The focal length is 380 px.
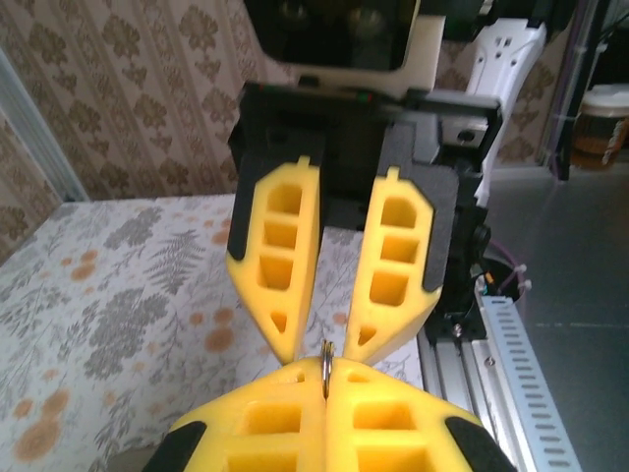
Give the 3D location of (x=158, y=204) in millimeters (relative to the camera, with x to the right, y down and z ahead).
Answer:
(-325, -67, 780)

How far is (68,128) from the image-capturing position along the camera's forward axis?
78.2cm

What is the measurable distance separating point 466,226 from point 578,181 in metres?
0.421

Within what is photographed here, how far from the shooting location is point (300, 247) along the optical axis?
11.8 centimetres

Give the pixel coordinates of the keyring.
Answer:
(324, 363)

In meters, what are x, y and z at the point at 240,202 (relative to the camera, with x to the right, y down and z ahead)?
(-0.025, -0.011, 0.124)

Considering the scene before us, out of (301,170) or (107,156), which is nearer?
(301,170)

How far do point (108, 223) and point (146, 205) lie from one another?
0.263ft

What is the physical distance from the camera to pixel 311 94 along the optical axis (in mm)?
134

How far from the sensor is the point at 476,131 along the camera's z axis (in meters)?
0.139

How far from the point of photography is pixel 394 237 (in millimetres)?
117

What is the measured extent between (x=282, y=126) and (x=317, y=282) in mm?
443

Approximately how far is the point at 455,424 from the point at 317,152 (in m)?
0.091

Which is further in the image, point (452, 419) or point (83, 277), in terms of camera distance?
point (83, 277)

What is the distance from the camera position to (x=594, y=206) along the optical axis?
0.632 meters

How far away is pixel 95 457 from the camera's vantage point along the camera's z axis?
405 mm

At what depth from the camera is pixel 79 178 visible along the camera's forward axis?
86.3cm

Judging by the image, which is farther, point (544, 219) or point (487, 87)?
point (544, 219)
